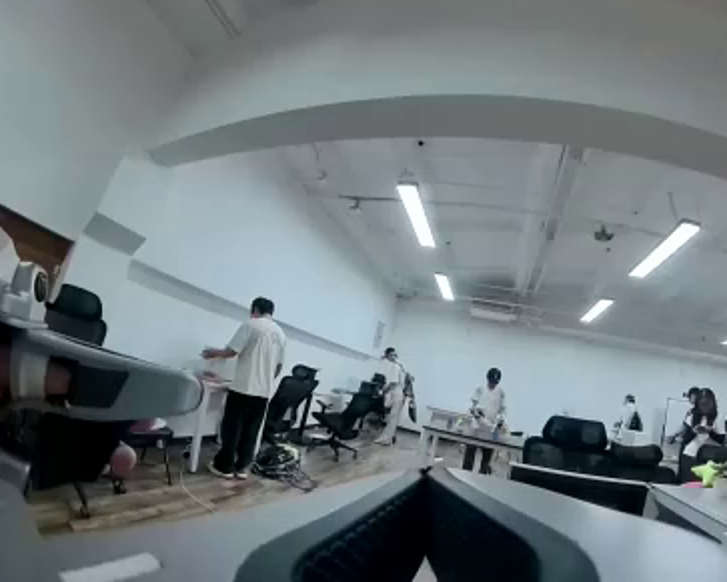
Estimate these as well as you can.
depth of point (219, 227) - 272.7 centimeters
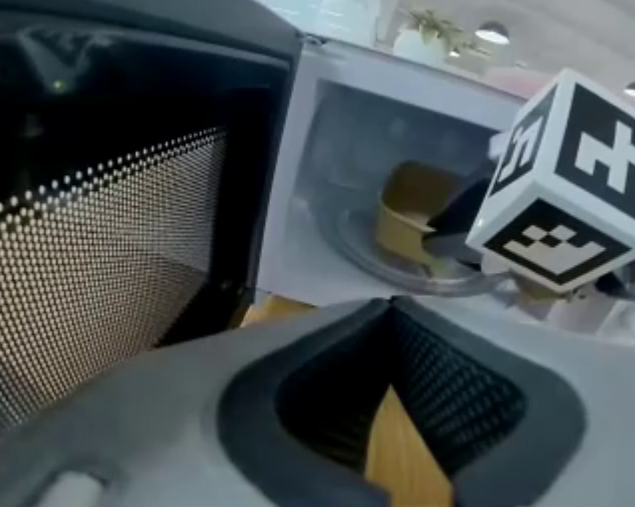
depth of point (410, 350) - 10.3 centimeters
